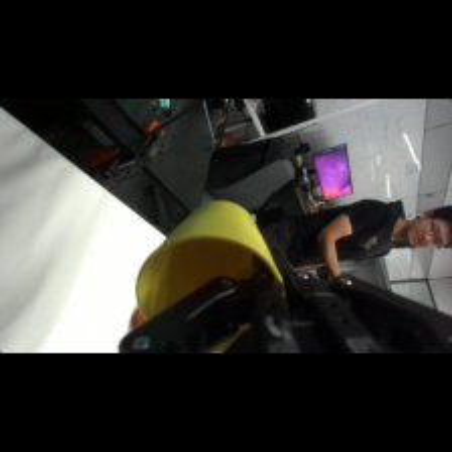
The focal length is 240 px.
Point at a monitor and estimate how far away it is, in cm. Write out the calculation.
Pixel: (331, 166)
Endpoints: (329, 150), (337, 196)
Apparent span = sqrt((337 - 329)**2 + (196 - 150)**2) = 47 px
Actual span ~ 49.0 cm
Depth = focal length * actual span / apparent span = 240 * 49.0 / 47 = 250.2 cm
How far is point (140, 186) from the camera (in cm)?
125.6
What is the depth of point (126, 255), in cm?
38.5
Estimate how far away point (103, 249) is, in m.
0.35
